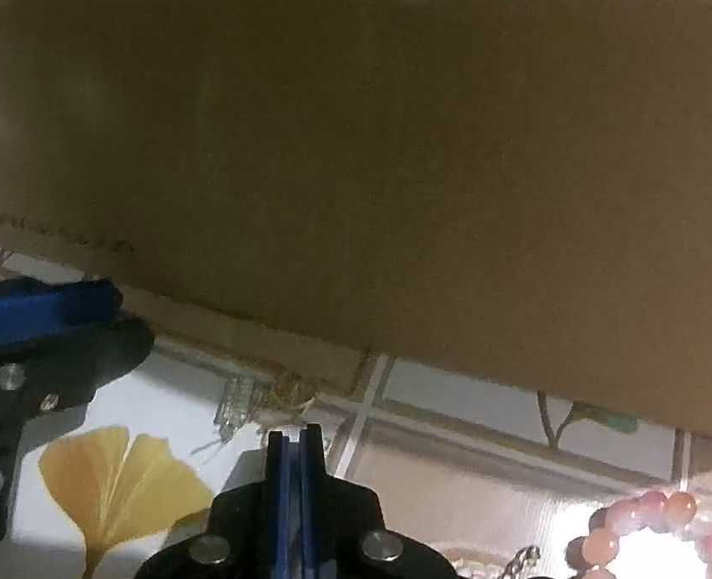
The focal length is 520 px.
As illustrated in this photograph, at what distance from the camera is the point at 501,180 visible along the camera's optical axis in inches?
3.29

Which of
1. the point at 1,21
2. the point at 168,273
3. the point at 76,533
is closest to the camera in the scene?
the point at 1,21

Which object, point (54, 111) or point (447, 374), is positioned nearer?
point (54, 111)

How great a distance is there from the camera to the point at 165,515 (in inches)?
4.56

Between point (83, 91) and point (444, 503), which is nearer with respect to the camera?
point (83, 91)

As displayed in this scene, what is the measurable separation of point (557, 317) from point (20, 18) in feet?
0.410

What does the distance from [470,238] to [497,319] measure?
0.086 feet

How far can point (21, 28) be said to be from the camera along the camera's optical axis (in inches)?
3.02

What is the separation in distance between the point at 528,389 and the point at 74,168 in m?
0.130

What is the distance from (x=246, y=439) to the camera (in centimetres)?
12.9

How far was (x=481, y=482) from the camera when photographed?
0.407 feet

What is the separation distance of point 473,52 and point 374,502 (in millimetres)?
79

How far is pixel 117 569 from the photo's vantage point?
0.107m

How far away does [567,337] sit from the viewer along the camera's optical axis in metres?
0.113

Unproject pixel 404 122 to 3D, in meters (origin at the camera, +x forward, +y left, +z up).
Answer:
(0.079, -0.008, 0.026)

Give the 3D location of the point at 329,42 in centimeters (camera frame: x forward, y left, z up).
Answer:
(7.1, 0.3, 3.6)

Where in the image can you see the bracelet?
(669, 575)

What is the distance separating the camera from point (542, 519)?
0.118 meters
